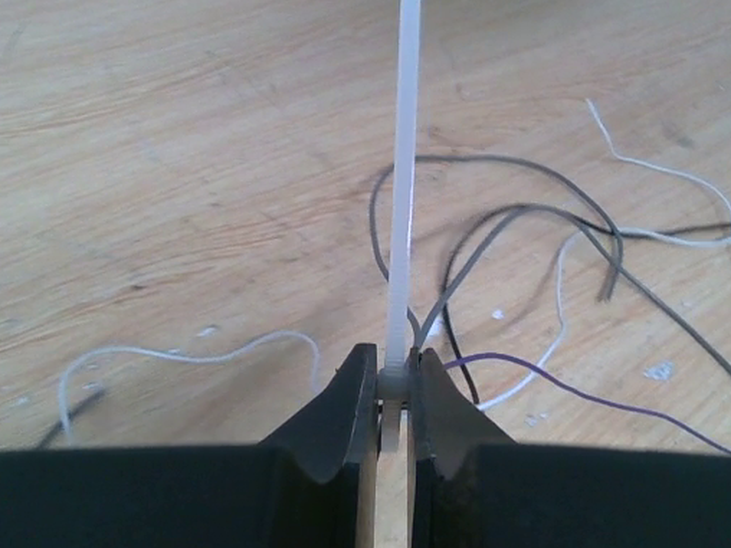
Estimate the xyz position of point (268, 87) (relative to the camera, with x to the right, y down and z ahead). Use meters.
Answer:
(-0.059, -0.114, 0.351)

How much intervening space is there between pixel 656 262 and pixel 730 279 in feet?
0.14

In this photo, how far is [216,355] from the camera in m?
0.26

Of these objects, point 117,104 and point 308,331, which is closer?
point 308,331

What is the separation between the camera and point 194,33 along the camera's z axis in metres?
0.37

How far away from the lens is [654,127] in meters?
0.36

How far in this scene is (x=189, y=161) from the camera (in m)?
0.32

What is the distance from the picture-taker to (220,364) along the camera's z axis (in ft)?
0.84

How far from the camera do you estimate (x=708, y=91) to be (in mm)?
387

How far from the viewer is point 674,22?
0.43 meters

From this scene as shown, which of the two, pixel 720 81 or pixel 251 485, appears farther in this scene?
pixel 720 81

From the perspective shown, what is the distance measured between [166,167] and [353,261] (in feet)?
0.38

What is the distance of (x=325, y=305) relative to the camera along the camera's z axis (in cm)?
27.6

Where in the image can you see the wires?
(543, 209)

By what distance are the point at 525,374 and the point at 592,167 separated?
0.488 ft

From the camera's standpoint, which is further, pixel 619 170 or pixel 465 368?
pixel 619 170

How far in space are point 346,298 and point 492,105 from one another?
17.0cm

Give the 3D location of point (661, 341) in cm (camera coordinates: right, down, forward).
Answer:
(15.2, 3.5, 27.9)

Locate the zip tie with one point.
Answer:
(402,167)
